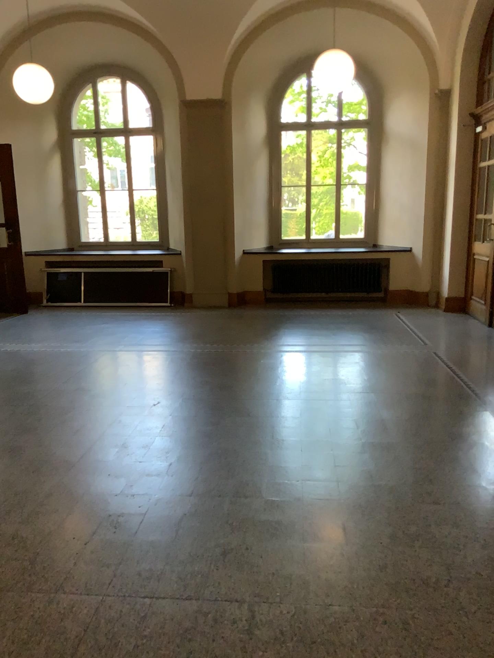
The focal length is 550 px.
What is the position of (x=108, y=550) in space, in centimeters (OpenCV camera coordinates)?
(-63, 104, 247)

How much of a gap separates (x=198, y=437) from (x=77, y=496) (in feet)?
3.25

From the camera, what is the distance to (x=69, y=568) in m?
2.35

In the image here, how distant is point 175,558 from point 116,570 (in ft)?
0.84

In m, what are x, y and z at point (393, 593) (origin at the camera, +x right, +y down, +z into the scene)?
(0.58, 1.07, 2.15)

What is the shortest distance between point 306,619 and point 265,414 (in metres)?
2.16

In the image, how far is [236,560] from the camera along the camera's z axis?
7.84ft

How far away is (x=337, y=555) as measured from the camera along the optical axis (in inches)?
94.9

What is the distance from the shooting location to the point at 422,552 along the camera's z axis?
2402 mm

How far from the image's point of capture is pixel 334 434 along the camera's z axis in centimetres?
373

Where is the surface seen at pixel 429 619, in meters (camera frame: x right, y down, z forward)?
(0.68, 1.10, 2.02)

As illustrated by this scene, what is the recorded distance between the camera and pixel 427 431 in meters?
3.72

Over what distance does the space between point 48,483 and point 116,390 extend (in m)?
1.68

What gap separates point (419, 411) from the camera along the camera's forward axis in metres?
4.10

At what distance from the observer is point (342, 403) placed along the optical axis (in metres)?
4.32

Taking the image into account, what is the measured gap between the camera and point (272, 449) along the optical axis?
3514mm

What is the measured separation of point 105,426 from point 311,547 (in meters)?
1.97
